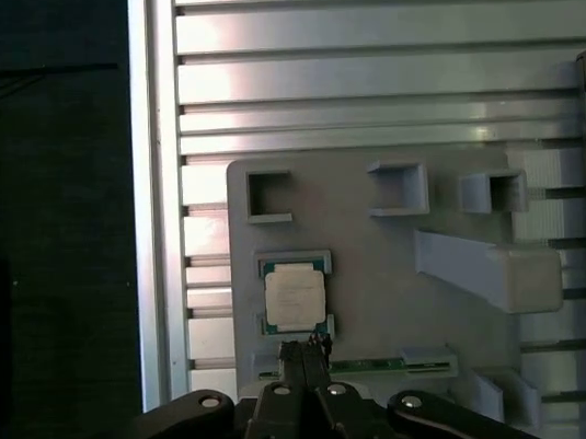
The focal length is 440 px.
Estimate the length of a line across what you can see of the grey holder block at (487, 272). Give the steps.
Actual span ≈ 2.7 cm
Opposite edges: (484, 299), (492, 244)
Span in pixels = sqrt((492 - 484)^2 + (299 - 244)^2) = 56 px
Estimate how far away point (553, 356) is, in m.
0.336
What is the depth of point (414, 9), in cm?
34.3
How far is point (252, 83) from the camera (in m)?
0.342
